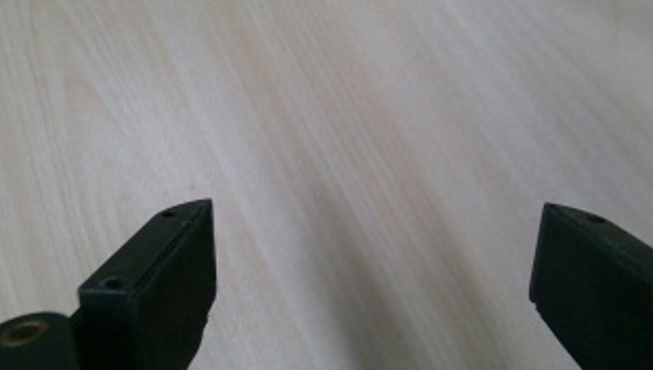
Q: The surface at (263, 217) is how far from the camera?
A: Somewhere near 0.15 m.
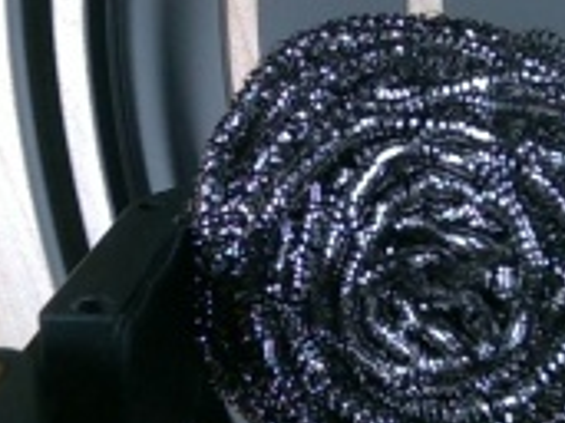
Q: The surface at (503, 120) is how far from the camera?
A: Somewhere near 0.06 m.
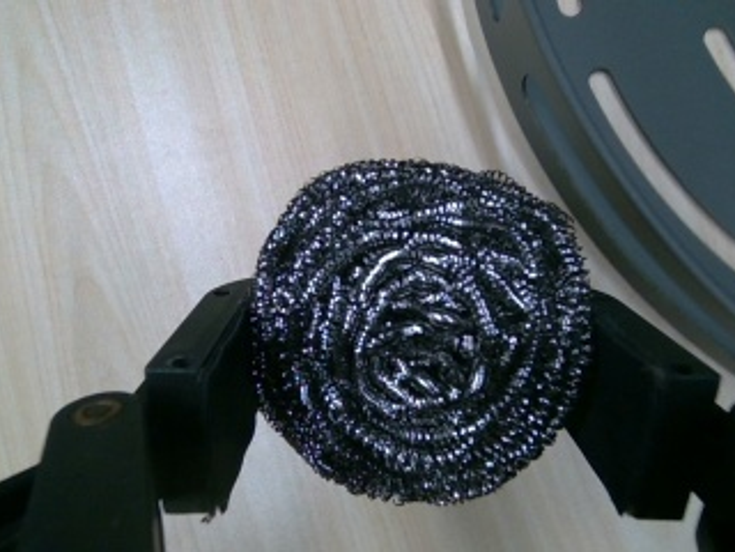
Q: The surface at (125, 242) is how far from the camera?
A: Somewhere near 0.18 m.
